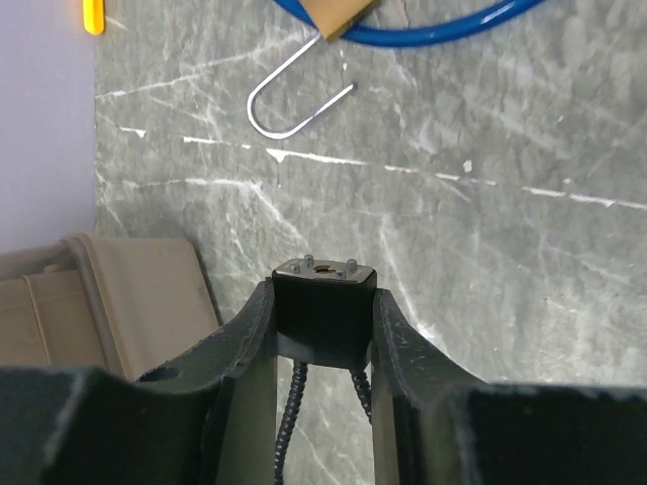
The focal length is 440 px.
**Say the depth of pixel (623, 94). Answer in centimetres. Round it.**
About 23 cm

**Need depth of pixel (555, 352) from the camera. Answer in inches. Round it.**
About 10 in

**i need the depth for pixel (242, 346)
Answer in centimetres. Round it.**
About 9 cm

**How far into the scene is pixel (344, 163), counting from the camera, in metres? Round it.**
About 0.34 m

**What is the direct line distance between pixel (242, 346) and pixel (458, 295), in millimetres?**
About 231 mm

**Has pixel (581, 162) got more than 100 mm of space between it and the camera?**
Yes

